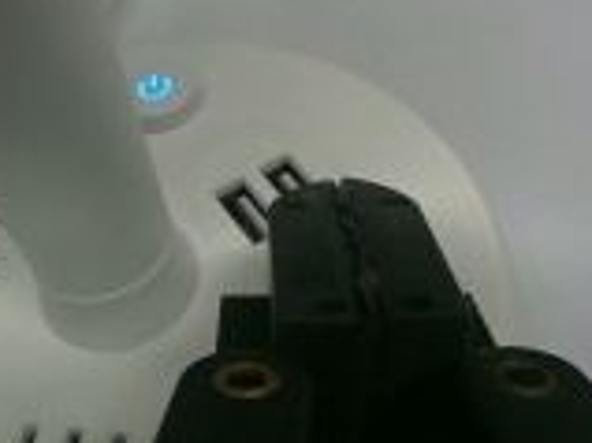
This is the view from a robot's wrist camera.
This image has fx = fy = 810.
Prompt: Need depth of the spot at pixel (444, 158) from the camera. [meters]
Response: ~0.13 m

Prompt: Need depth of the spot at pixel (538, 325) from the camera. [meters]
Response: ~0.15 m

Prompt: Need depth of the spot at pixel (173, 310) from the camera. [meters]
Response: ~0.12 m

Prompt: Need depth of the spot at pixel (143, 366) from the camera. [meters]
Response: ~0.11 m

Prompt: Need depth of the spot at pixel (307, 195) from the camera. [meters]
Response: ~0.11 m

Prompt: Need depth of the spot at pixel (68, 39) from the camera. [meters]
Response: ~0.07 m

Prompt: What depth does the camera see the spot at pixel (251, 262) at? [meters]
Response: ~0.12 m

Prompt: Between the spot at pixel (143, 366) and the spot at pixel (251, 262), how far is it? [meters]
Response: ~0.02 m

